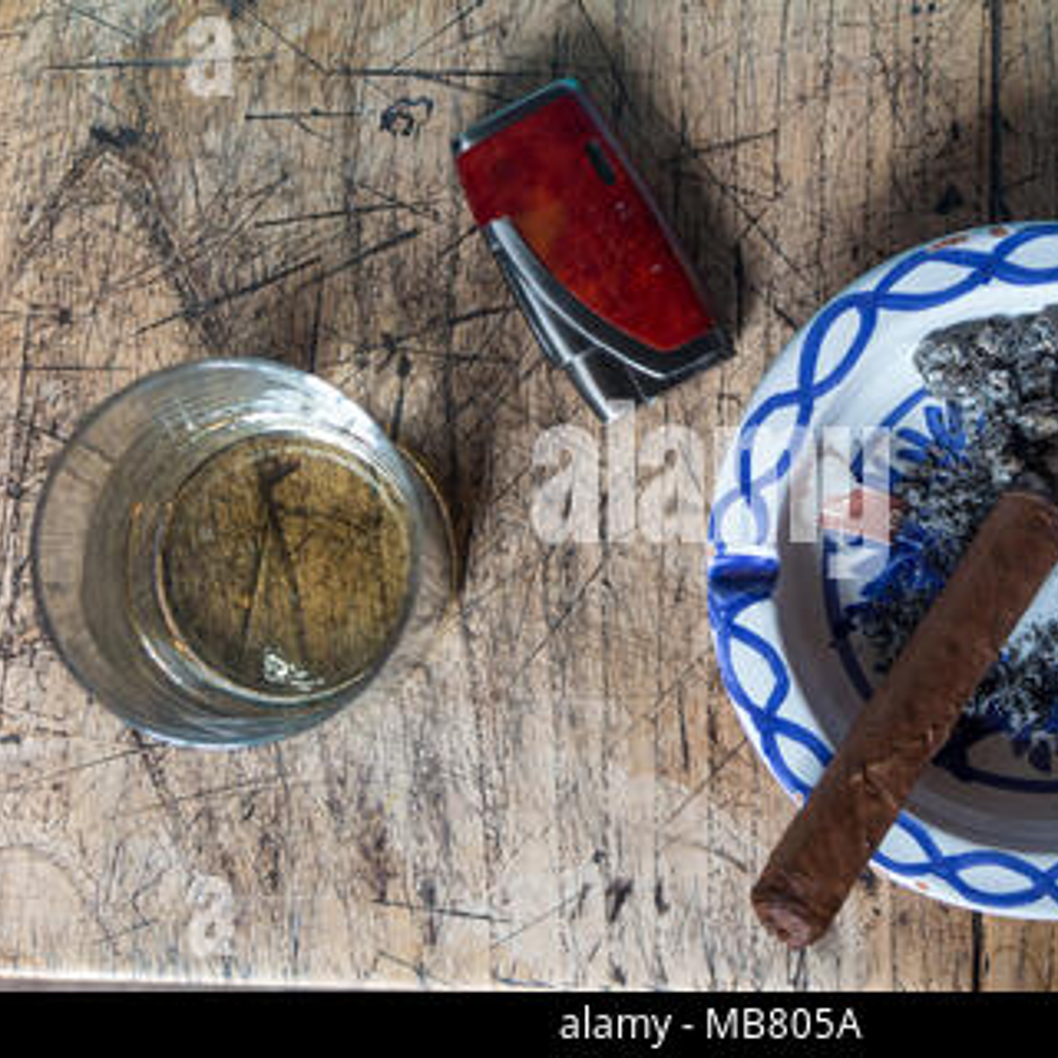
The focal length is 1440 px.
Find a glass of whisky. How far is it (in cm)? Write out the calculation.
Position in the image: (236, 553)
Edge pixels: (34, 540), (451, 567)
Apparent size = √((451 - 34)² + (567 - 540)²) = 418 px
Real size ≈ 9.0 cm
Distance = focal length × real size / apparent size = 1440 × 9.0 / 418 = 31.0 cm
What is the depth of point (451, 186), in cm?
31.5
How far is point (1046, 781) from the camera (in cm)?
29.2
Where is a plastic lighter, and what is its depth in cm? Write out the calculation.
Position in the image: (586, 249)
Edge pixels: (504, 110), (666, 388)
Apparent size = √((666 - 504)² + (388 - 110)²) = 322 px
Real size ≈ 6.8 cm
Distance = focal length × real size / apparent size = 1440 × 6.8 / 322 = 30.4 cm
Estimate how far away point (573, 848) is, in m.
0.309
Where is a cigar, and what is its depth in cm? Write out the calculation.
Position in the image: (907, 719)
Edge pixels: (775, 934), (1046, 497)
Apparent size = √((1046 - 775)² + (934 - 497)²) = 514 px
Real size ≈ 9.3 cm
Distance = focal length × real size / apparent size = 1440 × 9.3 / 514 = 26.1 cm
